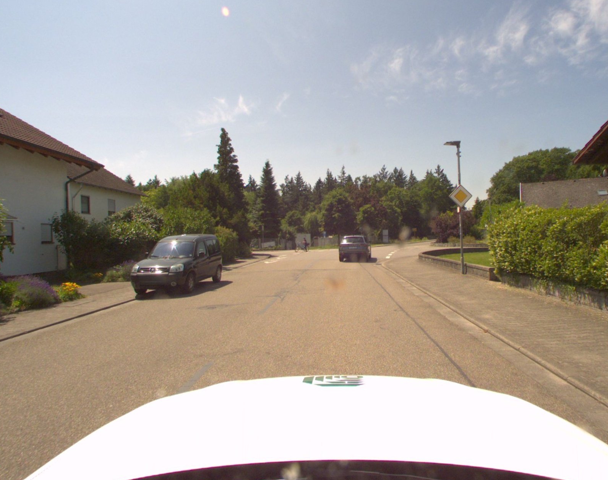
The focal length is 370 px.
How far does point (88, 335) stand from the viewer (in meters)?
6.58

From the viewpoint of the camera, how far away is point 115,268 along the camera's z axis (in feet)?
52.4

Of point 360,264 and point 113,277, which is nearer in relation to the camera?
point 113,277

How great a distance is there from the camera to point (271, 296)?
9.80 metres

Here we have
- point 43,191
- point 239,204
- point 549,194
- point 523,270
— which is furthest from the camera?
point 549,194

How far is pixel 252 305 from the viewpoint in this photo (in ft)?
28.5

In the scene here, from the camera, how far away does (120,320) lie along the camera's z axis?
7761 mm

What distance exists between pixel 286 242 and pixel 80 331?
157ft

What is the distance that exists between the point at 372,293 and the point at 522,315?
13.1 ft

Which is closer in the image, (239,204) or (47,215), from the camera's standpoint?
(47,215)

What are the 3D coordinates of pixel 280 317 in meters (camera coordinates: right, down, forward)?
(-0.42, 1.47, 7.16)

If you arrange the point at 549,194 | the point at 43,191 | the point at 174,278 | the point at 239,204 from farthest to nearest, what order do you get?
the point at 549,194 → the point at 239,204 → the point at 43,191 → the point at 174,278

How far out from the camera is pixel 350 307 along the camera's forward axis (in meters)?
7.95

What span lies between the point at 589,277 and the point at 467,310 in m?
2.18

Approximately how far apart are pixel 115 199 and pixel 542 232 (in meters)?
31.0

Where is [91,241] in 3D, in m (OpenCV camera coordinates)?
(-9.13, 0.05, 16.67)

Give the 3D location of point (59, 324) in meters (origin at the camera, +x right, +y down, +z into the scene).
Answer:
(-4.84, 1.65, 7.74)

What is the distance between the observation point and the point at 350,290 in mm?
10671

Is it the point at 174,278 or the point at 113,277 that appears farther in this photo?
the point at 113,277

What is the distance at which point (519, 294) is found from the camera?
8.30 m

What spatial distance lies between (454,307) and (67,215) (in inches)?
659

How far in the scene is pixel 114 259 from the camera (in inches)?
693

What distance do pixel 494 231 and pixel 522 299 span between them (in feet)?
8.70
